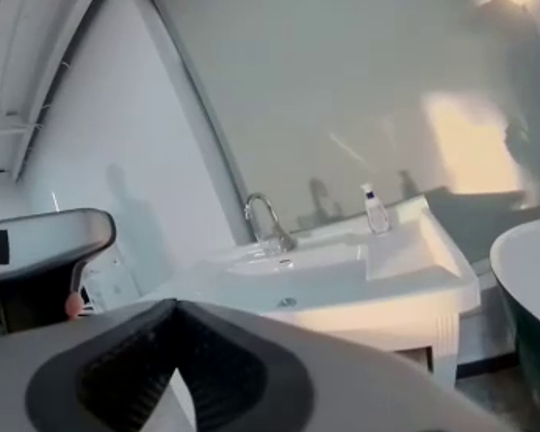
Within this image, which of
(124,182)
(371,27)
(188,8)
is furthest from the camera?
(124,182)

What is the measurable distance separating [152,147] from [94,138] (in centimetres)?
68.2

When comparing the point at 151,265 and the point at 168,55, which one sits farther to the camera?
the point at 151,265

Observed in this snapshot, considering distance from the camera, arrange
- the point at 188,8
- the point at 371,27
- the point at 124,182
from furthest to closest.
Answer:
the point at 124,182
the point at 188,8
the point at 371,27

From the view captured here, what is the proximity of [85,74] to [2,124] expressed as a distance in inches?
59.18

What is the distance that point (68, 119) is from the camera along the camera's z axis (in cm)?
143.9

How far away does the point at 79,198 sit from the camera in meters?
1.654

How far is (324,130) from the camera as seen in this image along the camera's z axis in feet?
3.142

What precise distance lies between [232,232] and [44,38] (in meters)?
2.145

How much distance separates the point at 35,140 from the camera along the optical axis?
1.879 metres

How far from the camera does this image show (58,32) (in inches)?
38.18

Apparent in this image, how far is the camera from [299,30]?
857 mm

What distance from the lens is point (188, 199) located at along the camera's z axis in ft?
3.754

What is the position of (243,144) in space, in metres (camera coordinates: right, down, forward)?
(-0.117, -0.338, 1.098)

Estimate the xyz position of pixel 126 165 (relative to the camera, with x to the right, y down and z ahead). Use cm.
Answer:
(-88.9, -31.5, 126.8)

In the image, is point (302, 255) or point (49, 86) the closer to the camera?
point (302, 255)

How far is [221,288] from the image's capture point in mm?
877

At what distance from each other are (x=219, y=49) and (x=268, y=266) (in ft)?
3.405

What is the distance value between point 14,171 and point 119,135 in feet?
10.622

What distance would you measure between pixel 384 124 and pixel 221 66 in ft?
2.547

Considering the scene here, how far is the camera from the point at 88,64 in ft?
3.844

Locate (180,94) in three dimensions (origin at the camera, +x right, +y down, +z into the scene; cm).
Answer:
(-41.4, -60.5, 101.6)

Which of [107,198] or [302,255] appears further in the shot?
[107,198]
